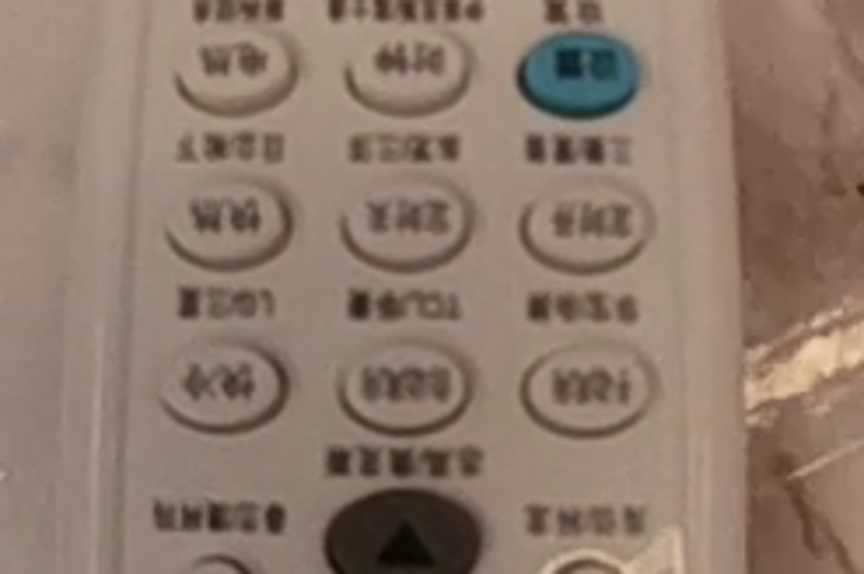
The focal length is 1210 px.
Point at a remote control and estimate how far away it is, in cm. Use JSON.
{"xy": [407, 477], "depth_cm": 8.0}
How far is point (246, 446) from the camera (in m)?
0.081
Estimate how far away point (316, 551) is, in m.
0.080
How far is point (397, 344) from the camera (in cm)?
8.2
